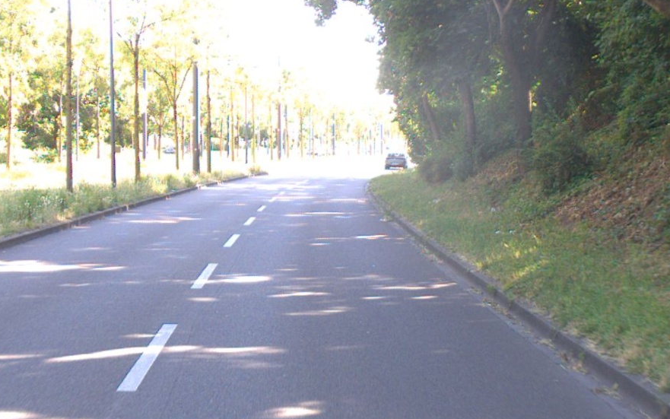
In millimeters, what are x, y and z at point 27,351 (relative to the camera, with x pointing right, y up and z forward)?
(-2329, -1026, 9304)

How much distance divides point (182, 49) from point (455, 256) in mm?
33144

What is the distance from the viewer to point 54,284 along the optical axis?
13976 mm

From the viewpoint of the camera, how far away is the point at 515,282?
42.9 ft

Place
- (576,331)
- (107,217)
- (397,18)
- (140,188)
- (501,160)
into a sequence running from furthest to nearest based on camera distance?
1. (140,188)
2. (501,160)
3. (107,217)
4. (397,18)
5. (576,331)

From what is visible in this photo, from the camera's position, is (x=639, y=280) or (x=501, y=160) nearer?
(x=639, y=280)

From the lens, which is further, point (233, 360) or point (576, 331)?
point (576, 331)

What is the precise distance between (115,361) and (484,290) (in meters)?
5.97

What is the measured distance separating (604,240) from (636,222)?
1.45ft

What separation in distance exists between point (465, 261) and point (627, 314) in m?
7.01

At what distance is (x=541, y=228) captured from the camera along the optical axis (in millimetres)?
18153

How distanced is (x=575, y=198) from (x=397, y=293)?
626cm

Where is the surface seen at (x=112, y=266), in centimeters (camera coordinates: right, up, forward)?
(-296, -73, 1633)

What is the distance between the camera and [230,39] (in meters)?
56.9

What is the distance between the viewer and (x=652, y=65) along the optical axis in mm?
21626

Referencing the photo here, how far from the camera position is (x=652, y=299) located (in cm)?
1000

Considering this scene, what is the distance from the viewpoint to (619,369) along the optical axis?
8.53 m

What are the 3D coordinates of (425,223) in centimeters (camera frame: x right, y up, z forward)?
(167, -25, 2280)

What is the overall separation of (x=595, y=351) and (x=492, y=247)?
698cm

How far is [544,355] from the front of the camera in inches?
380

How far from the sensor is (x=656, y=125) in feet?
64.8

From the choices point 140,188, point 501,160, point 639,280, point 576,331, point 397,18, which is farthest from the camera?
point 140,188

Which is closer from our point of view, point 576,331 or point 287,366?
point 287,366
